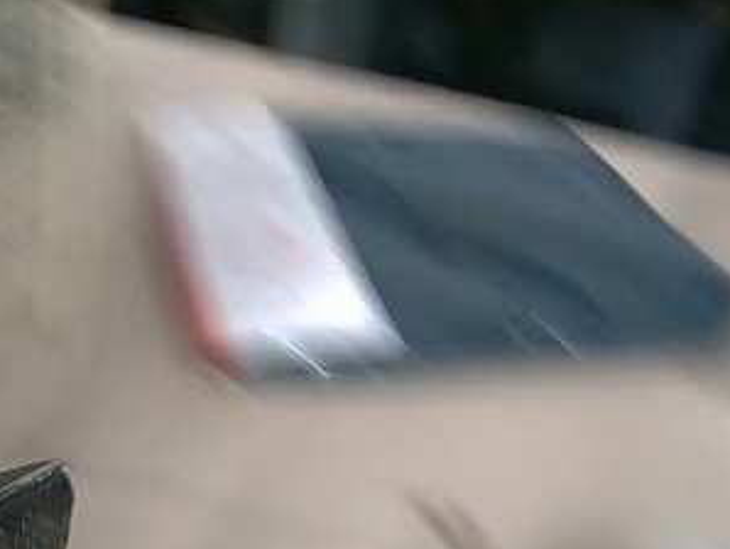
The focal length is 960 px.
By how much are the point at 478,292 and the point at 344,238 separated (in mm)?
57

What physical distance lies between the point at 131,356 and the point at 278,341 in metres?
0.052

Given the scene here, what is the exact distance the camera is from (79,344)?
1.072ft

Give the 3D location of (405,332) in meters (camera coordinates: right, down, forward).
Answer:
(0.014, 0.021, 0.341)

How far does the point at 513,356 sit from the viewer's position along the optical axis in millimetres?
346

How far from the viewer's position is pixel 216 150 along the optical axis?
0.424 meters

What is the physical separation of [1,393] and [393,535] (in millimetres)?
129

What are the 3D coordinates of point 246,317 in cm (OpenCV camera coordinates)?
(-4.1, 1.5, 32.5)

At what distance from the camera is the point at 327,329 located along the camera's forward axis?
0.331 metres

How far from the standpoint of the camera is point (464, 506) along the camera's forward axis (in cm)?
28.8

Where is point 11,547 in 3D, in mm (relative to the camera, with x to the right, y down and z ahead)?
(-31, 24, 80)

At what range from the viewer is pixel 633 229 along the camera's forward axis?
0.433 metres

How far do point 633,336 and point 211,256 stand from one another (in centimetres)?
15.9

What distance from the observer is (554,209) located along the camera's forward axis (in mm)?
438

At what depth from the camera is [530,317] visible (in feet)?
1.185

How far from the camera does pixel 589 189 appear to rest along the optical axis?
466 mm
